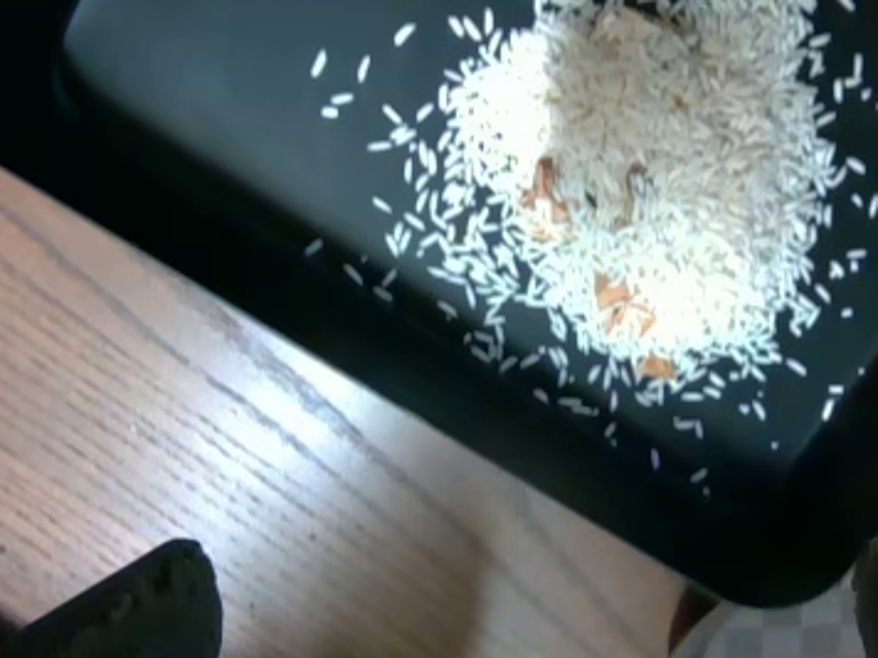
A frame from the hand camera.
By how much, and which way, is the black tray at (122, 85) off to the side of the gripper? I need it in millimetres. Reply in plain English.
To line the gripper up with the black tray at (122, 85), it needs to move 115 millimetres to the left.
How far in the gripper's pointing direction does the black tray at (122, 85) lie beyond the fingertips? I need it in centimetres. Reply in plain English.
The forward distance from the fingertips along the gripper's axis to the black tray at (122, 85) is 15.7 centimetres.
